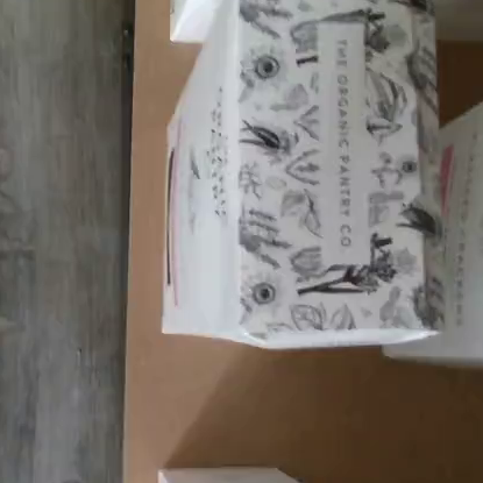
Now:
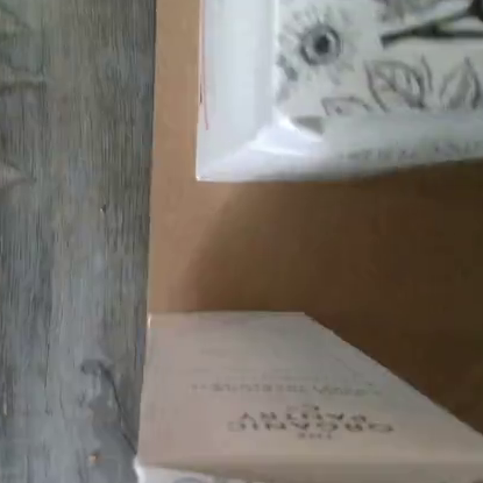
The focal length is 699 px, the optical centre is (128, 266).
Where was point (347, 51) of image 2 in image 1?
[279, 298]
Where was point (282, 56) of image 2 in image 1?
[242, 298]
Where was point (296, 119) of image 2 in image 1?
[252, 333]
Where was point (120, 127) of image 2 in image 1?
[94, 286]
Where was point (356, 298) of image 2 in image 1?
[285, 426]
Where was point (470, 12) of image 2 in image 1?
[345, 278]
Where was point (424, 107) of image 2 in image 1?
[322, 329]
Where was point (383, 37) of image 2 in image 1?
[298, 291]
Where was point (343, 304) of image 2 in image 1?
[276, 431]
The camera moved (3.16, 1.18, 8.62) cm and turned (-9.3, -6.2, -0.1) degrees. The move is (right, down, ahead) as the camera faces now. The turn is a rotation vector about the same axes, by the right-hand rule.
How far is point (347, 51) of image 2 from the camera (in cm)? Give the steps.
In image 1: (279, 298)
Lens distortion: small
Corrected for the turn = (279, 298) rotated by (9.3, 6.2, 0.1) degrees = (362, 184)
Shift in y = 184 − 51 = 133 px
Pixels from centre = 184 − 266 = -82 px
Depth = (focal length × move down − pixels from centre × move ahead) ÷ shift = (699 × 1.18 − (-82) × 8.62) ÷ 133 = (824.82 − (-706.84)) ÷ 133 = 1531.66 ÷ 133 = 11.5 cm
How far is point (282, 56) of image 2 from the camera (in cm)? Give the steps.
In image 1: (242, 298)
Lens distortion: small
Corrected for the turn = (242, 298) rotated by (9.3, 6.2, 0.1) degrees = (322, 184)
Shift in y = 184 − 56 = 128 px
Pixels from centre = 184 − 266 = -82 px
Depth = (focal length × move down − pixels from centre × move ahead) ÷ shift = (699 × 1.18 − (-82) × 8.62) ÷ 128 = (824.82 − (-706.84)) ÷ 128 = 1531.66 ÷ 128 = 12.0 cm
